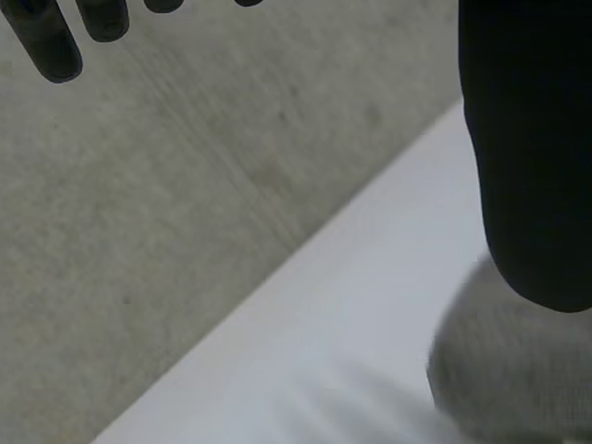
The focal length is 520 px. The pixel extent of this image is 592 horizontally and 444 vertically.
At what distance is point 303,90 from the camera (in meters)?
0.71

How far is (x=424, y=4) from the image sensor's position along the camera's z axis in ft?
2.53

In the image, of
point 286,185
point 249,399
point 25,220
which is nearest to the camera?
point 249,399

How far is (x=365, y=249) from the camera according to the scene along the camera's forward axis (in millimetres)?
568

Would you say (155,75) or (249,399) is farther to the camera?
(155,75)

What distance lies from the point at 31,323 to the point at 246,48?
43.5cm

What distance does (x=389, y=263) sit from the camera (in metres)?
0.51

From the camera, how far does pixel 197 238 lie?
0.66 meters

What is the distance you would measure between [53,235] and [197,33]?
310 millimetres

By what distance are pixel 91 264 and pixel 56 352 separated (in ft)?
0.36

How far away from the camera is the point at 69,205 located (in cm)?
60.5

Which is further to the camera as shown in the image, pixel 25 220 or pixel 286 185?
pixel 286 185

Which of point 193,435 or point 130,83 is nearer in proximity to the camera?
point 193,435

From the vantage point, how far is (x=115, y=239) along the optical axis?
62.5cm

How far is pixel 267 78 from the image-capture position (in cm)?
68.8

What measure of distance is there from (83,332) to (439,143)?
1.680 feet

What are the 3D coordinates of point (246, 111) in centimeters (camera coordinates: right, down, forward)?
(-6.6, -14.6, 67.9)

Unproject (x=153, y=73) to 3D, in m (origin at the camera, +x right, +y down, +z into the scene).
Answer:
(-0.179, -0.187, 0.635)

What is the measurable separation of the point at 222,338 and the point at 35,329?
0.725 feet

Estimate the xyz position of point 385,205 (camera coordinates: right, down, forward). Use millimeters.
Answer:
(108, -21, 641)

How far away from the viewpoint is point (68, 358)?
61.0 centimetres

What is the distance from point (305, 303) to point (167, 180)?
24.0 cm

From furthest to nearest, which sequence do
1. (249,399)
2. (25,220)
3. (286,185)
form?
(286,185)
(25,220)
(249,399)
